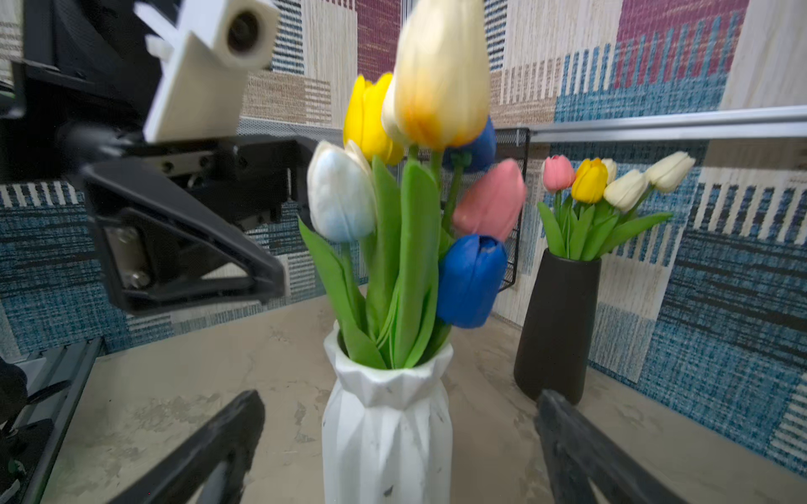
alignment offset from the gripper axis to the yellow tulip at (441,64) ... right: 1.5 cm, up: 9.6 cm
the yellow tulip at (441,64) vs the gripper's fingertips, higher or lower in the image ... higher
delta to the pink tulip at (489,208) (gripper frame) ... right: 4.8 cm, up: 3.9 cm, forward: 7.8 cm
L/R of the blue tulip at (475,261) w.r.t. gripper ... right
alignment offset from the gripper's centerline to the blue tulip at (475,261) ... right: 3.5 cm, up: 2.6 cm
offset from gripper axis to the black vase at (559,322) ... right: 22.4 cm, down: 17.4 cm
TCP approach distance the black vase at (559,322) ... 24.2 cm
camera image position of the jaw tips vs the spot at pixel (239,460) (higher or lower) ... higher
